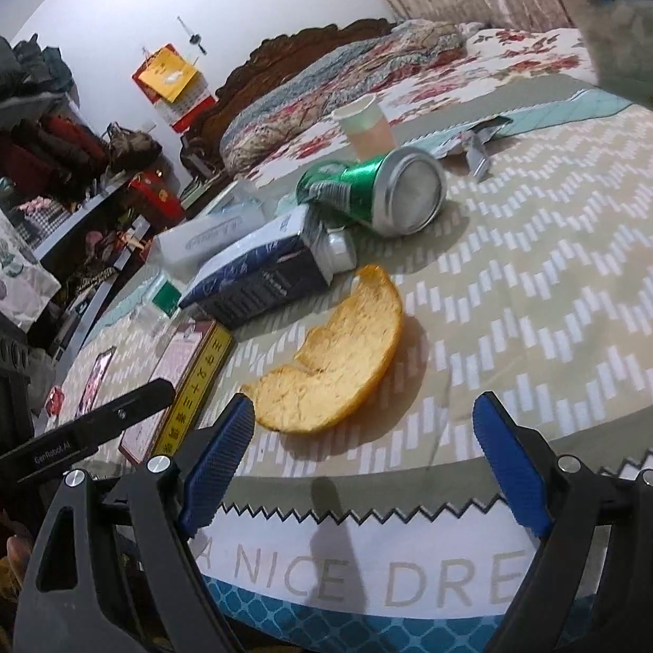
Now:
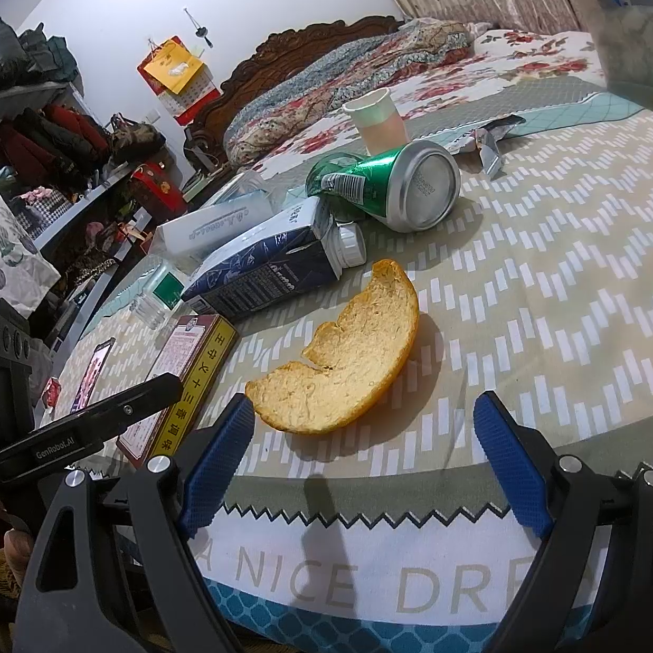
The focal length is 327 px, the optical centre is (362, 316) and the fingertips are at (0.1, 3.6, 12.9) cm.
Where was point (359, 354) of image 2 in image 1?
[348, 356]
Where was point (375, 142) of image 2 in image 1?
[364, 148]
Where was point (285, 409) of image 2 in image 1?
[278, 410]
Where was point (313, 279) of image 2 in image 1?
[305, 285]
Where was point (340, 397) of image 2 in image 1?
[330, 398]
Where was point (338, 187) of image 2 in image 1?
[325, 195]
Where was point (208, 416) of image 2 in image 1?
[207, 419]
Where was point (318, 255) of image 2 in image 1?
[307, 262]
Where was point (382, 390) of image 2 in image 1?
[368, 391]
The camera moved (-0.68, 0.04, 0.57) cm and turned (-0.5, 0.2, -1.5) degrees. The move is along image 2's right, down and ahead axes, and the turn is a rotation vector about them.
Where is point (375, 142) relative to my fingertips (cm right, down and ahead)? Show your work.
Same point in image 1: (364, 148)
Lens distortion: too large to triangulate
Estimated depth ~ 23.9 cm
Right of the camera ~ 1.0 cm
Down from the camera ~ -14.2 cm
Offset = (right, down, depth) - fingertips = (1.0, -14.2, 23.9) - (0.1, 3.6, 12.9) = (0.9, -17.8, 11.0) cm
Between the fingers? no
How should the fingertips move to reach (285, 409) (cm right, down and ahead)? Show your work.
Same point in image 1: (278, 410)
Lens distortion: too large to triangulate
Estimated depth ~ 14.0 cm
Right of the camera ~ -3.5 cm
Down from the camera ~ 4.2 cm
Offset = (right, down, depth) - fingertips = (-3.5, 4.2, 14.0) - (0.1, 3.6, 12.9) = (-3.6, 0.6, 1.1) cm
Between the fingers? maybe
